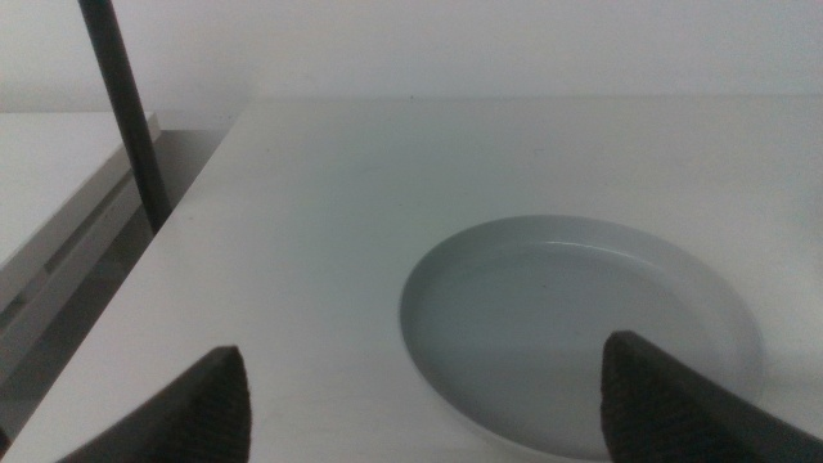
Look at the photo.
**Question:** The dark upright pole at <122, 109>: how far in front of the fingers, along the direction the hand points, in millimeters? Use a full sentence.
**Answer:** Counting only the direction the gripper points, the dark upright pole at <122, 109> is ahead of the jaw tips by 308 mm.

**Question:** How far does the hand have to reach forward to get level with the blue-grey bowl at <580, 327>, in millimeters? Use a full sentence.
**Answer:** The along-axis distance from the fingertips to the blue-grey bowl at <580, 327> works out to 179 mm.

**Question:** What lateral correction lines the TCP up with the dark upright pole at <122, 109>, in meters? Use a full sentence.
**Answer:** The left/right gap between the gripper fingers and the dark upright pole at <122, 109> measures 0.201 m to the left.

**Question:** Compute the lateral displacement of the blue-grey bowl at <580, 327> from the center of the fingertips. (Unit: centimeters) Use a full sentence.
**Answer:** Taken left-right from the claw, the blue-grey bowl at <580, 327> is located 8.9 cm to the right.

